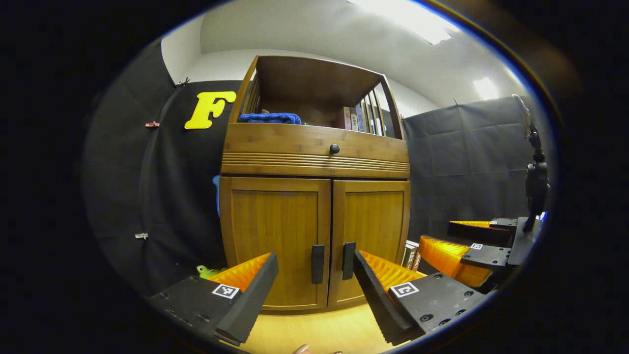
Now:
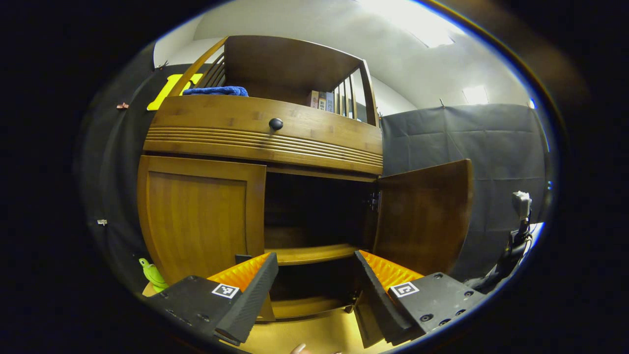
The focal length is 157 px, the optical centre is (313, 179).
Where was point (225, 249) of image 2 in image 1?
[301, 247]
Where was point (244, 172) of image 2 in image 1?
[315, 185]
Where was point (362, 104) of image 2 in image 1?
[387, 111]
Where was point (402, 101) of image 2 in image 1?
[417, 98]
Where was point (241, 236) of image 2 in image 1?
[314, 234]
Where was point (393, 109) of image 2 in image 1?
[412, 110]
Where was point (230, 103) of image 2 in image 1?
[294, 132]
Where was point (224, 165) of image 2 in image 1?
[301, 181]
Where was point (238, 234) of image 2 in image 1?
[312, 230]
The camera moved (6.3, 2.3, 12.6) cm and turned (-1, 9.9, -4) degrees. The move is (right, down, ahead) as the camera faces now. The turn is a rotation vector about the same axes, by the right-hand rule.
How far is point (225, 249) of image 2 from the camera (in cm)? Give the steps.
In image 1: (301, 247)
Lens distortion: too large to triangulate
Depth ≈ 24.7 cm
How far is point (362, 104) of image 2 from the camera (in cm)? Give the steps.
In image 1: (387, 111)
Lens distortion: too large to triangulate
Depth ≈ 127.0 cm
